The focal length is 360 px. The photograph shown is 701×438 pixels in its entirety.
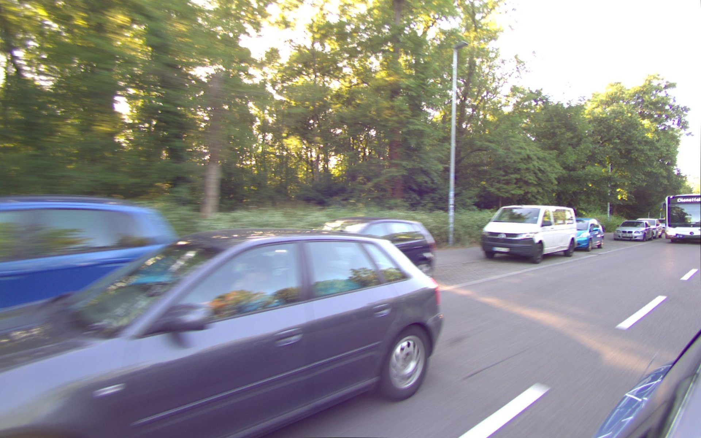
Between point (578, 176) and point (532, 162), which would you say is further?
point (578, 176)

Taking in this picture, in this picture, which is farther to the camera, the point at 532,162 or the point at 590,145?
the point at 590,145

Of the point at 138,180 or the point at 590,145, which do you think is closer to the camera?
the point at 138,180

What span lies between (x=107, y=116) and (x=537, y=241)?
1389 centimetres

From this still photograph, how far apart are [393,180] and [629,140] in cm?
2408

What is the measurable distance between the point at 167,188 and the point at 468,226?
42.7 ft

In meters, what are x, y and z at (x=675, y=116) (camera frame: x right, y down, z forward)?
(37.34, -10.72, 40.98)

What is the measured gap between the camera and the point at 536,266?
1094cm

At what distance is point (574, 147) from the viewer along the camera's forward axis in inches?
1037

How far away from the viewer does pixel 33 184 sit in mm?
9740

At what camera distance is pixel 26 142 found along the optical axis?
1018 centimetres

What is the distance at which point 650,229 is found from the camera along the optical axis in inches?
965

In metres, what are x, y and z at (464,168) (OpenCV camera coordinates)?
(8.93, -3.34, 27.37)

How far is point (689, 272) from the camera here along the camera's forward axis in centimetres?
985

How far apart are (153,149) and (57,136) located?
2.72 m

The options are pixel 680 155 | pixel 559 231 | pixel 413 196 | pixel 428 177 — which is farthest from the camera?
pixel 680 155

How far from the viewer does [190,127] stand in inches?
491

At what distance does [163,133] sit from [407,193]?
11.8 meters

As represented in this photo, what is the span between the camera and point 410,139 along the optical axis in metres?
16.7

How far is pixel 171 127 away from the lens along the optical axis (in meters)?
11.8

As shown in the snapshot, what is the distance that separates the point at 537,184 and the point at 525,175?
4.70 ft

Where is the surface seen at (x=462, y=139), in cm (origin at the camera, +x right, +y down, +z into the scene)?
(843, -522, 2618)

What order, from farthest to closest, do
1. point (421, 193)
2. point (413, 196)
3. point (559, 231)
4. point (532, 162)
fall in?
point (532, 162)
point (421, 193)
point (413, 196)
point (559, 231)
